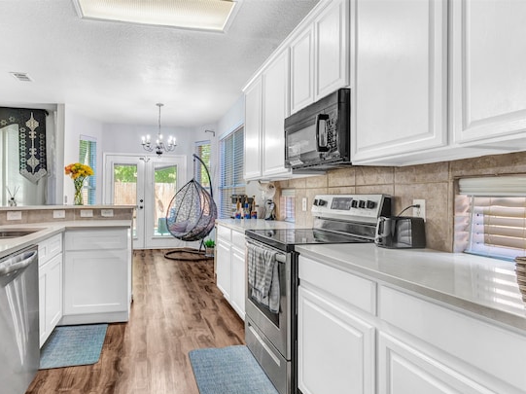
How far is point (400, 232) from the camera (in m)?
1.74
